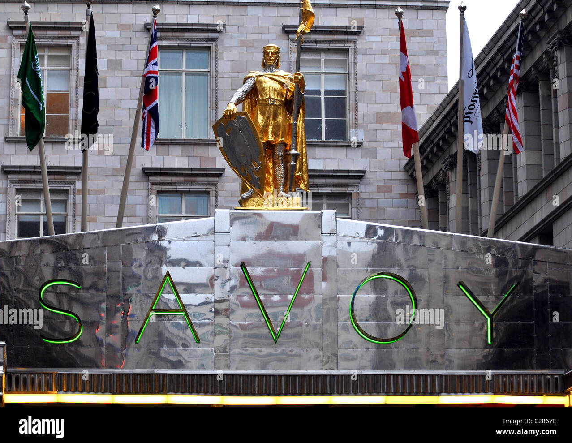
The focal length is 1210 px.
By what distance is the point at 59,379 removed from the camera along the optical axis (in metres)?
25.5

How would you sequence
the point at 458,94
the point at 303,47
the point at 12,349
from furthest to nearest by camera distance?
the point at 303,47
the point at 458,94
the point at 12,349

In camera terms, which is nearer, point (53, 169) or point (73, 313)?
point (73, 313)

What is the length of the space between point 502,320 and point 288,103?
6.91 meters

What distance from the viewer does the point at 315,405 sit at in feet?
85.5

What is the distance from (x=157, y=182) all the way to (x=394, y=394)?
22670 mm

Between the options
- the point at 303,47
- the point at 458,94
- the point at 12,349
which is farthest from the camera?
the point at 303,47

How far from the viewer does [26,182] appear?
152 ft

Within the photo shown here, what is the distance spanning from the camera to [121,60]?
47321 mm

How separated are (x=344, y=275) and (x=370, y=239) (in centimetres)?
97

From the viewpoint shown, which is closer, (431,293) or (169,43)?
(431,293)

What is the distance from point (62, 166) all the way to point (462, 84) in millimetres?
18800

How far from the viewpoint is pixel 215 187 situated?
152 ft

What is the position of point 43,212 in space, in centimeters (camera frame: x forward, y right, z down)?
(4595, -920, -32)

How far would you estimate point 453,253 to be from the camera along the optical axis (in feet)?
86.6

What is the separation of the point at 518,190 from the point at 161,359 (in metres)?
16.9

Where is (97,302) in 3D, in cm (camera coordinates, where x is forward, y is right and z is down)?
(2607, -404, 173)

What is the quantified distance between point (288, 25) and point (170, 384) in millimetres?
25311

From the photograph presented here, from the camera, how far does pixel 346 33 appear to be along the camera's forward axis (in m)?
48.2

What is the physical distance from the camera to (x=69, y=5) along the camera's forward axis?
157 feet

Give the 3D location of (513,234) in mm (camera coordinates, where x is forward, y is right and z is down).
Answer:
(38741, 7288, 401)

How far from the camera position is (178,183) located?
46.5 meters

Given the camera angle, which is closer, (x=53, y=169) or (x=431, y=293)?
(x=431, y=293)
